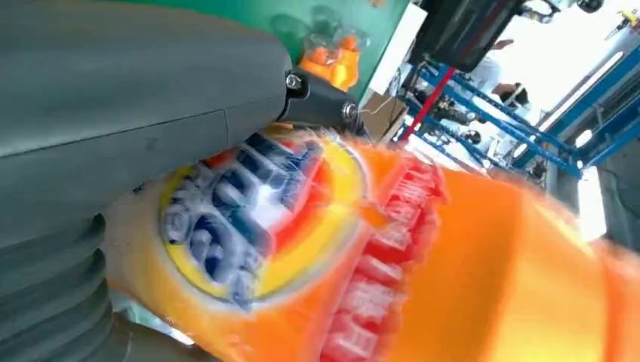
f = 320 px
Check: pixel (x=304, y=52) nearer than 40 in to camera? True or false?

True.

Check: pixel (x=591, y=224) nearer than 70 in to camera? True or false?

False.

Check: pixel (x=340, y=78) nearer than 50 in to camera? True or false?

True.

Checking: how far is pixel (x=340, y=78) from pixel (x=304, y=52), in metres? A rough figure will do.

0.09

